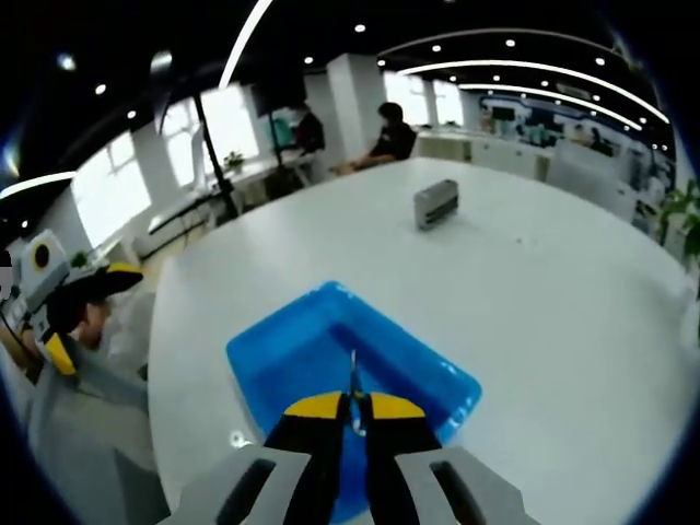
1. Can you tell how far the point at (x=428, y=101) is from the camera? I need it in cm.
~421 cm
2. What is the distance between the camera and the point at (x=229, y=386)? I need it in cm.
~20 cm
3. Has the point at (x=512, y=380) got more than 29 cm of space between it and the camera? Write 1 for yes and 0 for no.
0
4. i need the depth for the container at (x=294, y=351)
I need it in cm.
~22 cm
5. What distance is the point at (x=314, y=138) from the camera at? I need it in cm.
~195 cm
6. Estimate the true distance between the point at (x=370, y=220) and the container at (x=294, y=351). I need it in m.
~0.32 m
